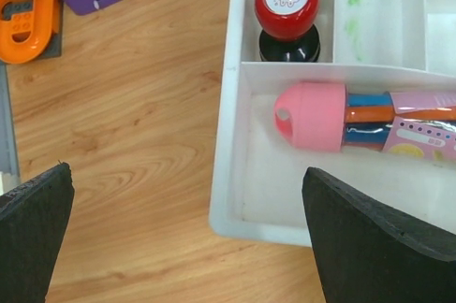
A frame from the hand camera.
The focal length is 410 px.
<question>Teleop here, how wide is the pink cap at (x=311, y=105) so I can set the jaws?</question>
<answer>approximately 4.1 cm</answer>
<question>Distance, the pink cap at (x=311, y=105) to the white organizer tray at (x=419, y=21)?</question>
<answer>approximately 9.0 cm</answer>
<question>How much distance separates the camera from the white organizer tray at (x=419, y=21)?</question>
<answer>approximately 24.9 cm</answer>
